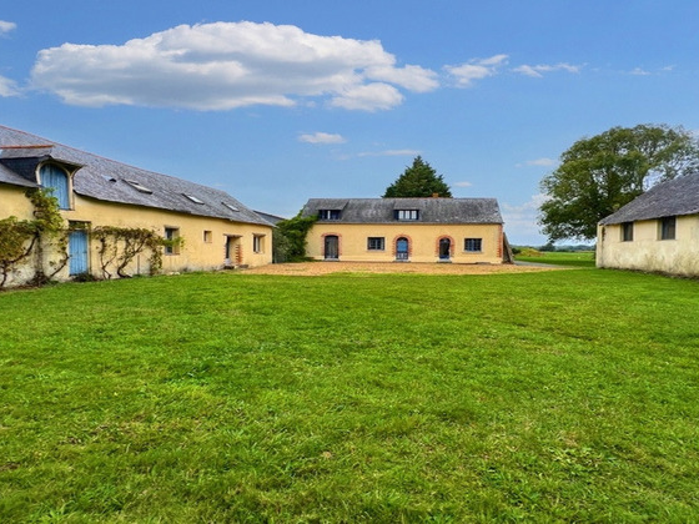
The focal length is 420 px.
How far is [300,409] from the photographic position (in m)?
3.33

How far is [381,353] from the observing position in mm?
4941

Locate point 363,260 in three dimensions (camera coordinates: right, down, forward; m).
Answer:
(1.24, -0.14, 33.29)

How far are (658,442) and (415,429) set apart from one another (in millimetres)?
1692

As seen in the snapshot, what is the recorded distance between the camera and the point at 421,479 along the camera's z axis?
240cm

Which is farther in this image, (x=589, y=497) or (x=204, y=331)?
(x=204, y=331)

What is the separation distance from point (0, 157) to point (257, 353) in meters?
13.4

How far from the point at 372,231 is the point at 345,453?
30.9m

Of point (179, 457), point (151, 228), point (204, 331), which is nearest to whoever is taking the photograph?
point (179, 457)

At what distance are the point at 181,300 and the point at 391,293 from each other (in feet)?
15.9

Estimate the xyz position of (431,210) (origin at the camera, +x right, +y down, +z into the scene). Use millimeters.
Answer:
(6689, -4180, 33301)

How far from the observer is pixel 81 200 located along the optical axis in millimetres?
14901

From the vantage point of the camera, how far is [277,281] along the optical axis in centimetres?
1442

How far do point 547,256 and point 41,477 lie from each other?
5397 cm

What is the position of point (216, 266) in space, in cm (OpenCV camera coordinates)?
(-684, 23, 2232)

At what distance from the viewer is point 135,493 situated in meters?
2.36

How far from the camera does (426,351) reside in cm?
504

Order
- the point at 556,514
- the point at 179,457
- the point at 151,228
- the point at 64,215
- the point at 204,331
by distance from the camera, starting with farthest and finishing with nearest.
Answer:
the point at 151,228 > the point at 64,215 > the point at 204,331 > the point at 179,457 > the point at 556,514

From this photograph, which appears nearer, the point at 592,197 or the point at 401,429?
the point at 401,429

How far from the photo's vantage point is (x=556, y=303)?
8.80 m

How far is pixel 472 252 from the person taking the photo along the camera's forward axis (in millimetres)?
31511

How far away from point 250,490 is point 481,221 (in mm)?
30895

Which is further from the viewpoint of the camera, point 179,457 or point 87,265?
point 87,265
